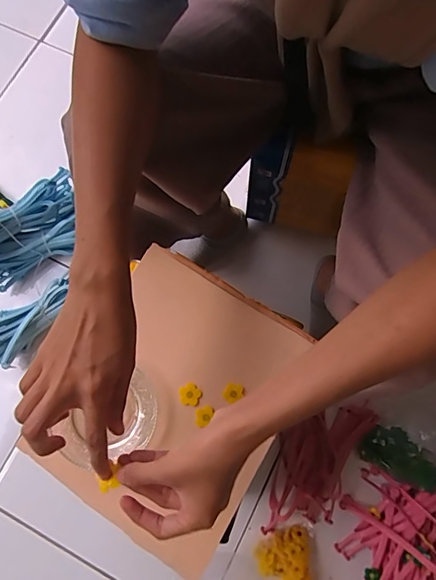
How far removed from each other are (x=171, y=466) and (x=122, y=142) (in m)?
0.25

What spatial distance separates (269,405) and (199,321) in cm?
20.1

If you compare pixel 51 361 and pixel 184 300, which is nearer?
pixel 51 361

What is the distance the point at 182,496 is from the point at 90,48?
345mm

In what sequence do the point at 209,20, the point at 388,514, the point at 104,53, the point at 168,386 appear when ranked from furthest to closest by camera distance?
the point at 388,514 → the point at 168,386 → the point at 209,20 → the point at 104,53

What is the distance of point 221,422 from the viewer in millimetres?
301

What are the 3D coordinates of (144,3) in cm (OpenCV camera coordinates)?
(-5.0, -19.6, 28.5)

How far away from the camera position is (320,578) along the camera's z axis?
62.9 centimetres

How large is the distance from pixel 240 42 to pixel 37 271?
1.707 ft

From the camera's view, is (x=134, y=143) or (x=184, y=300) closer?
(x=134, y=143)

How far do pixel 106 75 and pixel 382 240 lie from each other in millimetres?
271

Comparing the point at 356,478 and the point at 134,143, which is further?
the point at 356,478

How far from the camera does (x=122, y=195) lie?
0.33 meters

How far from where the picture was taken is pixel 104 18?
29.2cm

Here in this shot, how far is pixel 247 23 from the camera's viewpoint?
40.1 centimetres

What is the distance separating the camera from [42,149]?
827 mm

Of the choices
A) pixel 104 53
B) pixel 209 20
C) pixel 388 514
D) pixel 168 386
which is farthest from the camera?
pixel 388 514

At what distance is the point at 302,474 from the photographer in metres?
0.64

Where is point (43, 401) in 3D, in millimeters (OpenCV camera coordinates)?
(-128, 82, 304)

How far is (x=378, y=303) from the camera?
0.978ft

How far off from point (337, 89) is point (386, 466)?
1.717ft

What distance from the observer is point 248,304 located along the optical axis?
0.48 m

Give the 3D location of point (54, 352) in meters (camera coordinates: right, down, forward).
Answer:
(-0.125, 0.048, 0.319)
